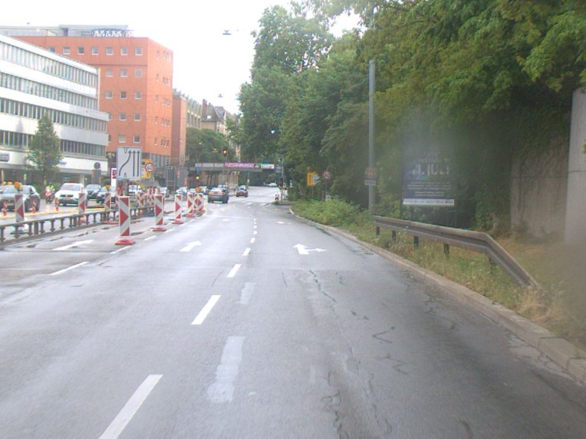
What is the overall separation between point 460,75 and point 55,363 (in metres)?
11.9

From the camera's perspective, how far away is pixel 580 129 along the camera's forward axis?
18.0 m

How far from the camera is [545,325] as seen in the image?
10339 mm

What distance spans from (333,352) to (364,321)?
2.22 meters

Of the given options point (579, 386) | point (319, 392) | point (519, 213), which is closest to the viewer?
point (319, 392)

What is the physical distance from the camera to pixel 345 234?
36.2m

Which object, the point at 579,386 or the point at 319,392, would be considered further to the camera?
the point at 579,386

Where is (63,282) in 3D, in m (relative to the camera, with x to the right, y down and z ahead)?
(-3.60, 0.94, 15.66)

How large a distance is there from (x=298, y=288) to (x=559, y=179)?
8.31 m

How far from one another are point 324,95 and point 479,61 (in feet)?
158

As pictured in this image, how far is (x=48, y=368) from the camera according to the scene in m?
8.37

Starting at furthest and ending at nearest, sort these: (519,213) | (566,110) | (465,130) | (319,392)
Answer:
1. (465,130)
2. (519,213)
3. (566,110)
4. (319,392)

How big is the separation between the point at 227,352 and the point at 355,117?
42819mm

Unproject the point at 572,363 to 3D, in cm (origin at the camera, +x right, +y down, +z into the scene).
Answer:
(246, 120, 850)

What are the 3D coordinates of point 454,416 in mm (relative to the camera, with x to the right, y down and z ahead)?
(1127, 1314, 6830)

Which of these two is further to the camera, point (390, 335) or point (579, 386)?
point (390, 335)

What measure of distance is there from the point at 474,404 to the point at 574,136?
40.5 ft

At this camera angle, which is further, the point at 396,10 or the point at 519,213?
the point at 396,10

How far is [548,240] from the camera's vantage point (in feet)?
68.9

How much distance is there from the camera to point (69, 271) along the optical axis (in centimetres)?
1772

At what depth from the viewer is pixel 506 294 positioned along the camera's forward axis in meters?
12.7

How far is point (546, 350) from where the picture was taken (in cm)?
923

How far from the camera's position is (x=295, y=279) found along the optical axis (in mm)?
16897
